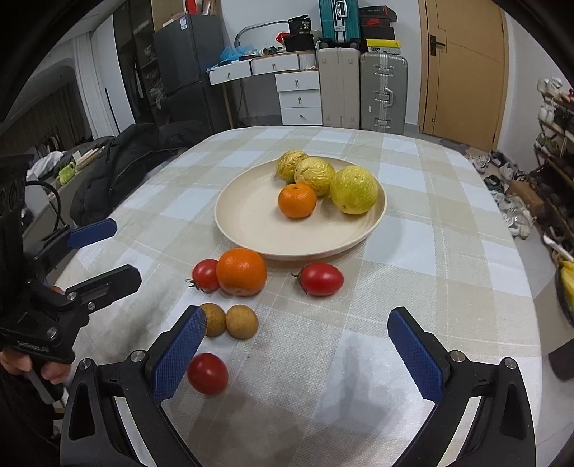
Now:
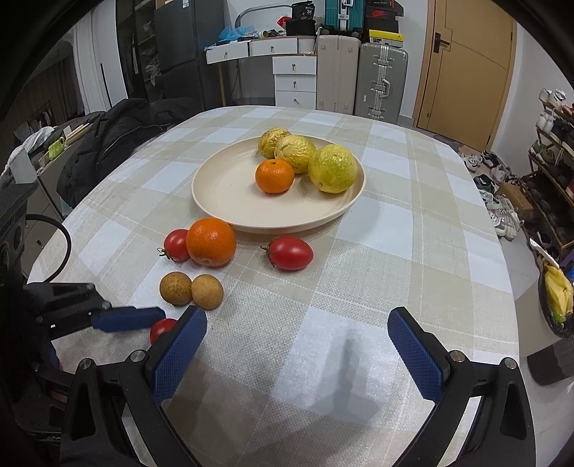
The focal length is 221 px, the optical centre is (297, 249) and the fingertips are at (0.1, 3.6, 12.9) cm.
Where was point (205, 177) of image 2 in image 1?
[227, 204]
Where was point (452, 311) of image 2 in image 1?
[478, 323]
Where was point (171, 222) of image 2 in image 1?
[196, 250]
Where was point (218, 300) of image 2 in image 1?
[254, 329]
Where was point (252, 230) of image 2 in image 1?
[281, 258]
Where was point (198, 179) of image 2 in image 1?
[220, 206]
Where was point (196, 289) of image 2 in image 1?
[232, 320]
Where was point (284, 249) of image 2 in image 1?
[315, 275]
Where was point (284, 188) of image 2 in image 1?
[308, 212]
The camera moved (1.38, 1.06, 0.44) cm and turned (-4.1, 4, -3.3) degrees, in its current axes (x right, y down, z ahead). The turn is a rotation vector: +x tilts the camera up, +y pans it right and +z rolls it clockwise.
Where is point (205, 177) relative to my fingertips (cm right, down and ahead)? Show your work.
Match in image 1: (227, 204)
Lens distortion: too large to triangulate
Depth by eye: about 28.6 cm
Right of the camera: about -13.1 cm
Down from the camera: about -10.3 cm
From the fingertips = (right, down, depth) - fingertips = (-13.1, -10.3, 28.6) - (0.1, 3.6, 12.9) = (-13.2, -13.9, 15.7) cm
Between the fingers? no
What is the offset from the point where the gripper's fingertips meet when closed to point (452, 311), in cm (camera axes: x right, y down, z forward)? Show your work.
Match in image 1: (478, 323)
Lens distortion: too large to triangulate
Depth by eye: about 17.6 cm
Right of the camera: about 15.8 cm
Down from the camera: about 6.4 cm
From the fingertips = (right, down, depth) - fingertips = (15.8, 6.4, 17.6) - (0.1, 3.6, 12.9) = (15.7, 2.8, 4.7) cm
Between the fingers? no
